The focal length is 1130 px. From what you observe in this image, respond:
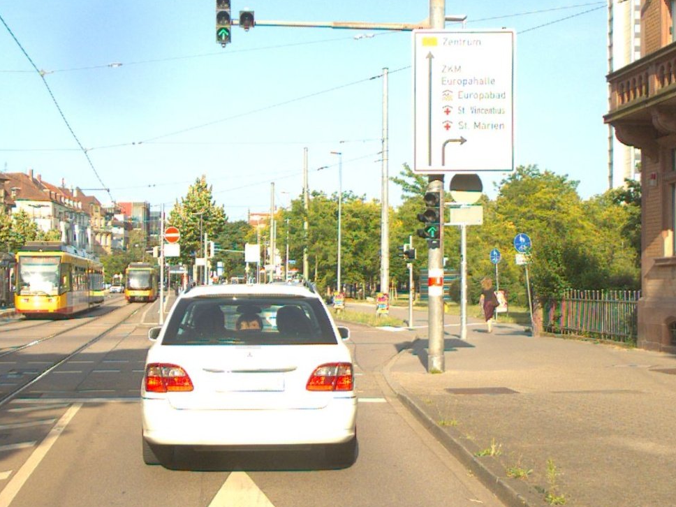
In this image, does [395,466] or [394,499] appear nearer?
[394,499]

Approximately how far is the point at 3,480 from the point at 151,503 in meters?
1.59

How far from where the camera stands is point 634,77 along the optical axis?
23138mm

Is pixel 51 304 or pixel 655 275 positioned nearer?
pixel 655 275

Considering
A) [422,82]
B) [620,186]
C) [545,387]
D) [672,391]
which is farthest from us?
[620,186]

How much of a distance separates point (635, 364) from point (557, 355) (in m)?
3.11

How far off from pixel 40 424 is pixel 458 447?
4.69 metres

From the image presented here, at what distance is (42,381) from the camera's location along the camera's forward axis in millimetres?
17689

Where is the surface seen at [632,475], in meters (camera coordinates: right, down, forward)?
(2.17, 1.57, 8.38)

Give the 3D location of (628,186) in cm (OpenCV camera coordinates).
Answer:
(1514, -337, 5954)

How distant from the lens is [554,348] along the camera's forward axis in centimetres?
2521

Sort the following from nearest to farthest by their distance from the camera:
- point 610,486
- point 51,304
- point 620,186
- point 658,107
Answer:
point 610,486 → point 658,107 → point 51,304 → point 620,186

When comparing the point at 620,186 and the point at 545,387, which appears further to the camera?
the point at 620,186

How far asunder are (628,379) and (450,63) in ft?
20.3

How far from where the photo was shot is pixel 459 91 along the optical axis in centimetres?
1989

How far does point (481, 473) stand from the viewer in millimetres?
9128

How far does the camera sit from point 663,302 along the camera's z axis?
23747 millimetres

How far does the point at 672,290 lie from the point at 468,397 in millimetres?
10775

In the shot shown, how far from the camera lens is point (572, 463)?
28.7ft

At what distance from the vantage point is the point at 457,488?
846 centimetres

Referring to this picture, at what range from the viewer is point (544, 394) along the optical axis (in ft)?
47.0

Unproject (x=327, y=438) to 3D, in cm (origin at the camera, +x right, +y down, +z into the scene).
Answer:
(-8, 130, 830)

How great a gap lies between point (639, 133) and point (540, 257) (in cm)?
807
